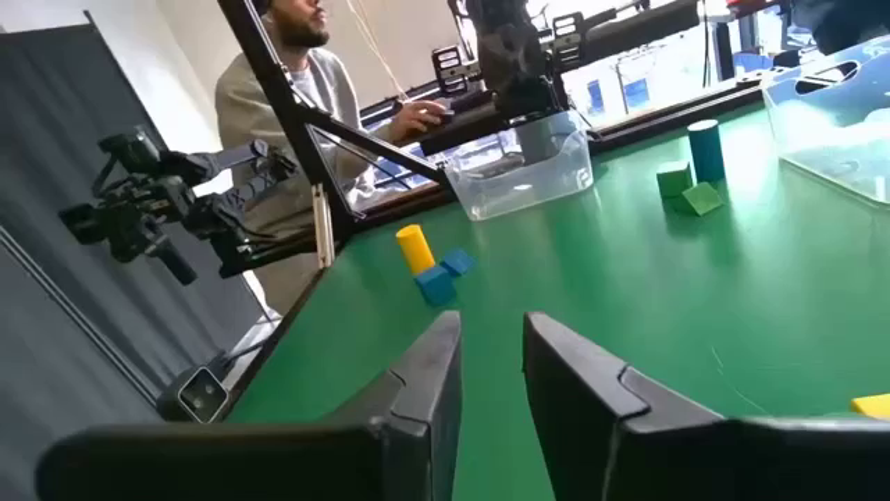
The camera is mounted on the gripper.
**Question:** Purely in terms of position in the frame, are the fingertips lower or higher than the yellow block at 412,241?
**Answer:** lower

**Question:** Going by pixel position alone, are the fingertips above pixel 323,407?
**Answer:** yes

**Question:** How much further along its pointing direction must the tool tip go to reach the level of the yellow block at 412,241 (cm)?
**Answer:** 40.6

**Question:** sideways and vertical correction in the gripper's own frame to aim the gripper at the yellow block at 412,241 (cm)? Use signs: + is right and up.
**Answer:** -6.1, -11.8

